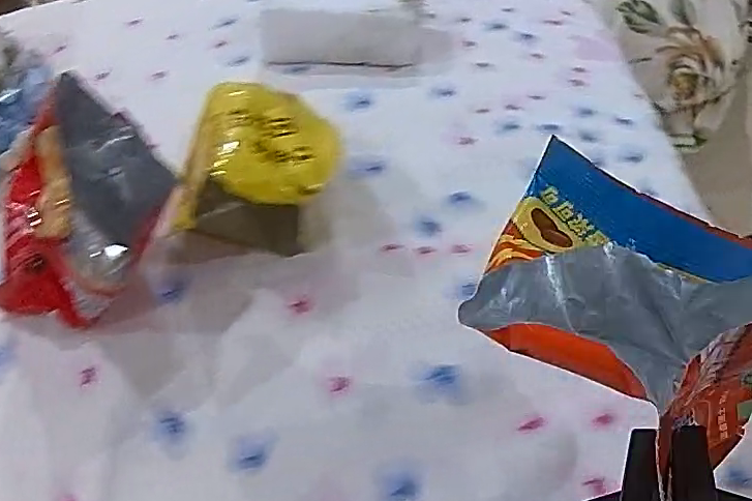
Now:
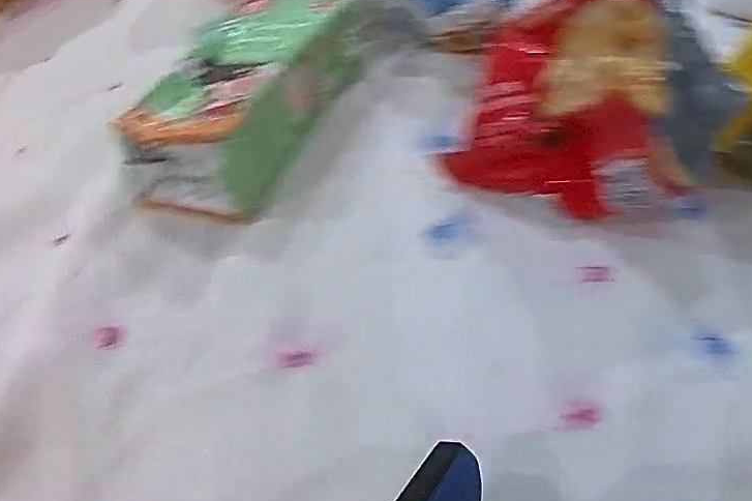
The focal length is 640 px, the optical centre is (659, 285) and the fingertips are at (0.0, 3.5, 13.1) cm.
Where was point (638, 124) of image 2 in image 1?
[60, 247]
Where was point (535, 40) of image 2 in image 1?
[30, 174]
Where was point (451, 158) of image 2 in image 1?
out of view
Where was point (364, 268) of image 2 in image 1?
out of view
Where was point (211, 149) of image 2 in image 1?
out of view
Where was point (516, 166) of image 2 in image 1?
[29, 292]
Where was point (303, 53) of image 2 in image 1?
out of view
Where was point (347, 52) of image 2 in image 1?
out of view
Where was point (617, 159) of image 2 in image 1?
[66, 278]
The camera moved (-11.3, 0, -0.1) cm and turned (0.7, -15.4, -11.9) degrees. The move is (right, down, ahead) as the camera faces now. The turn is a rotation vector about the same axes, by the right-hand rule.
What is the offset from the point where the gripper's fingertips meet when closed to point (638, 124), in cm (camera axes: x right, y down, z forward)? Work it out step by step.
In image 1: (60, 247)
Lens distortion: too large to triangulate
Estimated depth ≈ 15.1 cm
Right of the camera = (x − centre x) × depth ÷ focal length = (638 − 659) × 15.1 ÷ 640 = -0.5 cm
Down from the camera = (y − centre y) × depth ÷ focal length = (124 − 285) × 15.1 ÷ 640 = -3.8 cm
Offset = (right, down, depth) − fingertips = (-0.5, -3.8, 15.1) − (0.0, 3.5, 13.1) = (-0.5, -7.3, 2.0) cm
Between the fingers? no
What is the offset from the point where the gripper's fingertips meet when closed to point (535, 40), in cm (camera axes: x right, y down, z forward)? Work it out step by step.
In image 1: (30, 174)
Lens distortion: too large to triangulate
Estimated depth ≈ 17.1 cm
Right of the camera ≈ -3.6 cm
Down from the camera ≈ -7.0 cm
Offset = (right, down, depth) − fingertips = (-3.6, -7.0, 17.1) − (0.0, 3.5, 13.1) = (-3.6, -10.5, 4.0) cm
Between the fingers? no
